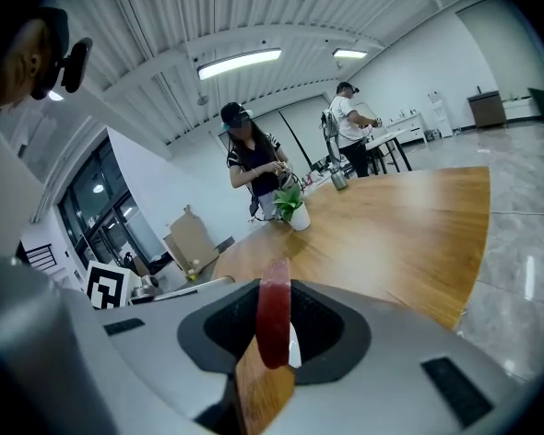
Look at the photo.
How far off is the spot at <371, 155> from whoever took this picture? Its depth is about 1.87 m.
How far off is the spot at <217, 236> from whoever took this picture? Its depth is about 2.99 m.
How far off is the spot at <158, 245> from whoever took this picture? Its depth is about 2.82 m.
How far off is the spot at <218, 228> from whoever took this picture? Its depth is about 2.97 m.
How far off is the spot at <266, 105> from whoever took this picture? Its depth is about 2.81 m.
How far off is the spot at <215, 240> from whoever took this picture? Its depth is about 2.99 m.
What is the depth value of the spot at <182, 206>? The depth is 2.72 m.
